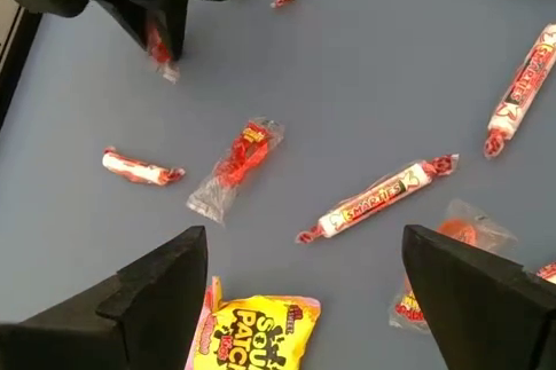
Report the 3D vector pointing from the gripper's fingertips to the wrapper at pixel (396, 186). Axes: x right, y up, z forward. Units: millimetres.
57, 18, 87
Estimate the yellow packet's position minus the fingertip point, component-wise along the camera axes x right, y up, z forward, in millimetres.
-19, -61, 86
